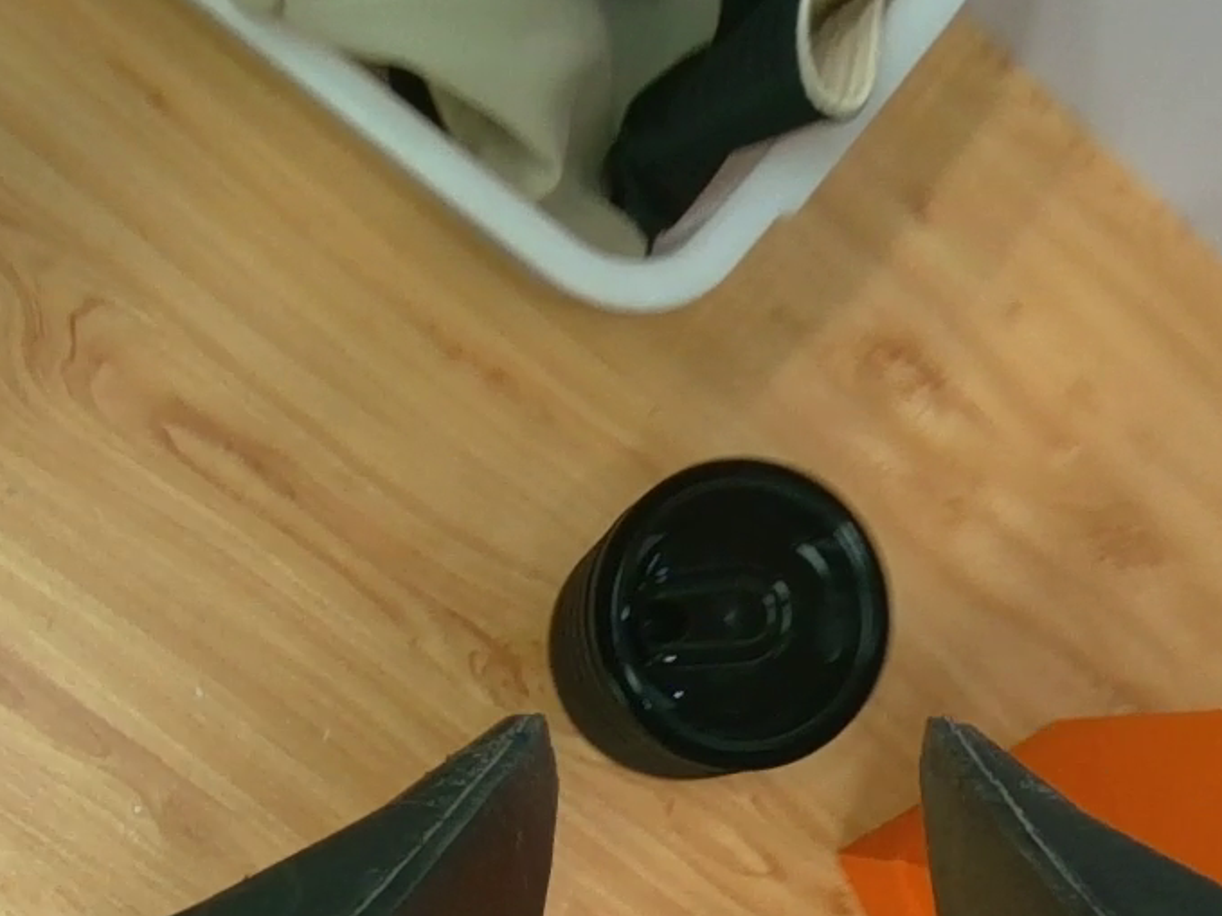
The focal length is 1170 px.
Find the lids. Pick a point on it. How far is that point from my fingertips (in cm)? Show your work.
Where the fingertips would meet: pixel (739, 745), depth ≈ 14.9 cm
Lids: pixel (722, 616), depth ≈ 34.9 cm
Ahead = object depth - fingertip depth = 34.9 - 14.9 = 20.0 cm
Right of the fingertips ≈ -0.6 cm
Down from the fingertips ≈ -1.6 cm
Total distance = √(ahead² + right² + down²) = √(20.0² + (-0.6)² + (-1.6)²) = 20.1 cm
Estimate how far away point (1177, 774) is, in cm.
34.1
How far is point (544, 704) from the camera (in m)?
0.40
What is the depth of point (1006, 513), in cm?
47.0
